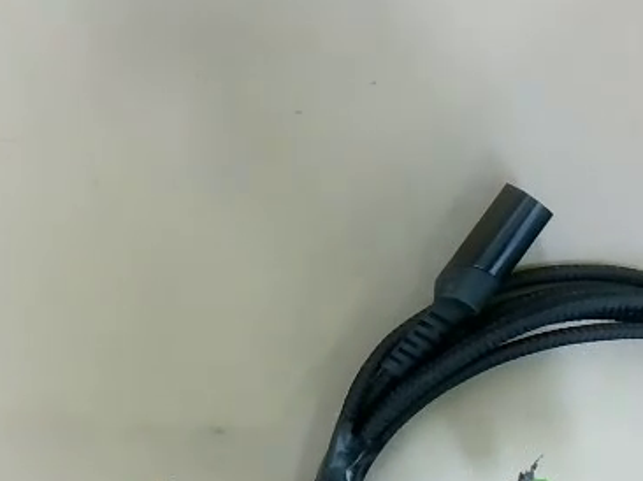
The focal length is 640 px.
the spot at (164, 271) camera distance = 0.168 m
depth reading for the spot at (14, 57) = 0.165 m
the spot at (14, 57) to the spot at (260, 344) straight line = 0.109 m
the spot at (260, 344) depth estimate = 0.169 m
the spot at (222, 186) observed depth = 0.165 m
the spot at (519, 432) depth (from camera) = 0.167 m
